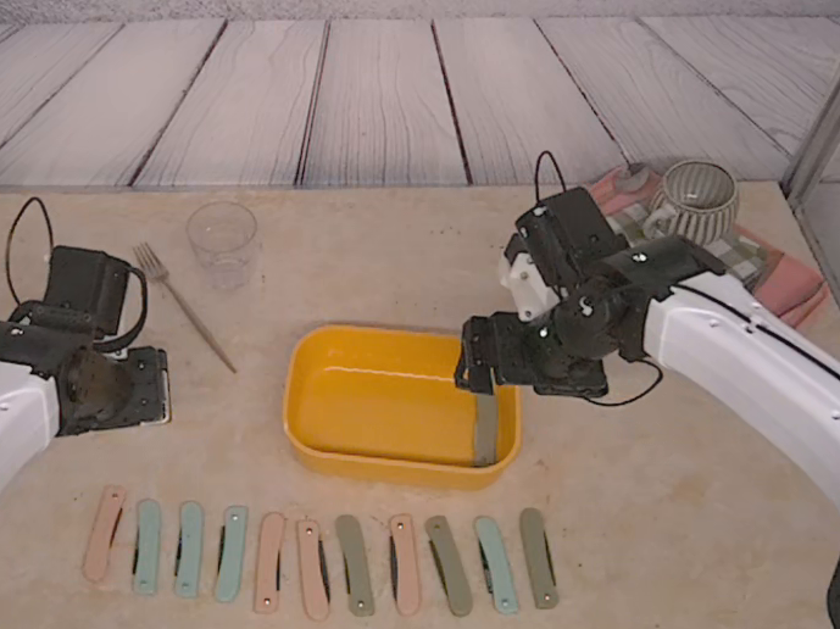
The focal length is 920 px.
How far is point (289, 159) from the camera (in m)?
1.243
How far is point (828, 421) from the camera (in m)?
0.509
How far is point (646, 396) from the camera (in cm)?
73.3
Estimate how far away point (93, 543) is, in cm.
91.7
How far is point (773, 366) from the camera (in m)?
0.547
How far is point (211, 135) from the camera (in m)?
1.206
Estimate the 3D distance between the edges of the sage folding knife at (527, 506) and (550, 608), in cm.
10.2
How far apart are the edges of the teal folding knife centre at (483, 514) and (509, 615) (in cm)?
9.5
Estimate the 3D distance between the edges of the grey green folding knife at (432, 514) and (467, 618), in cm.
10.1
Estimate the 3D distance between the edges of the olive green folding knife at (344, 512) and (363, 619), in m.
0.103
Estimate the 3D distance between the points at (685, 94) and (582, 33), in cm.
17.7
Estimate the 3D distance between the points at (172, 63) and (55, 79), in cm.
14.9
